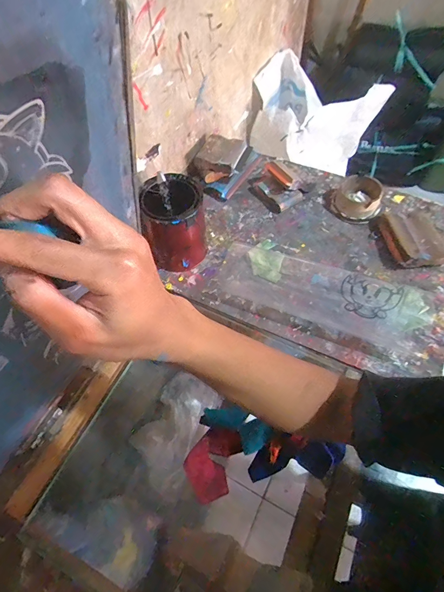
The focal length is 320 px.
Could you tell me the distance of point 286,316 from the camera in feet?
1.807

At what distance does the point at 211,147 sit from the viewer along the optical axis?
672mm

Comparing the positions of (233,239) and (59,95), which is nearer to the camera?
(59,95)

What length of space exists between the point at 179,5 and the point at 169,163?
0.232m

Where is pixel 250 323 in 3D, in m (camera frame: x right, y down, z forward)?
(0.049, 0.048, 0.555)

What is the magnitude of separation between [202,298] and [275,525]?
0.693m

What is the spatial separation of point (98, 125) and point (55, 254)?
0.400ft

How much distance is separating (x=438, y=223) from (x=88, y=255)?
70.5 cm

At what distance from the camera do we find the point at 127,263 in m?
0.174

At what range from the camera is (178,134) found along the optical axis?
0.621m

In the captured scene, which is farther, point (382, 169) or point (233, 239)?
point (382, 169)

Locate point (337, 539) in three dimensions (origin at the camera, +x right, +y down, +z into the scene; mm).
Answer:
(190, 401, 532)

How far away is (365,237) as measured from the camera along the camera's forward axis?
634 millimetres

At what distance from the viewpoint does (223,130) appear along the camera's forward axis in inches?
30.14

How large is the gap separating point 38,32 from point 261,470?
0.478 metres

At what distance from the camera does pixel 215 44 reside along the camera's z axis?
610 mm

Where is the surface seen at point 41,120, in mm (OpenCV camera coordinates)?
(-102, -100, 184)

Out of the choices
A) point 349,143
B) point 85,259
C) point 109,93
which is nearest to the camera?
point 85,259

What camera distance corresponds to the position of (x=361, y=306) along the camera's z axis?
554 millimetres

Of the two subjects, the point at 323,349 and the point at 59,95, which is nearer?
the point at 59,95

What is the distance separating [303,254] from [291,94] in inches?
26.36

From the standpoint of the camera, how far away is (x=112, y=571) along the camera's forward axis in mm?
662

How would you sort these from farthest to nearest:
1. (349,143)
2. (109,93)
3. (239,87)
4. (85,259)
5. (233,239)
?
1. (349,143)
2. (239,87)
3. (233,239)
4. (109,93)
5. (85,259)
